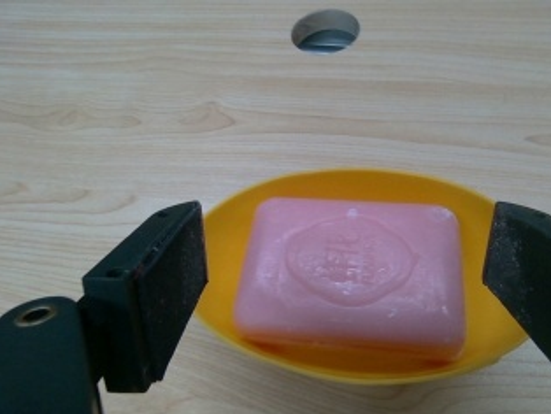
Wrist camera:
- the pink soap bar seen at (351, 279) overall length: 7.4 cm
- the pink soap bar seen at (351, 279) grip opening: 5.0 cm
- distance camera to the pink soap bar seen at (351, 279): 12.7 cm
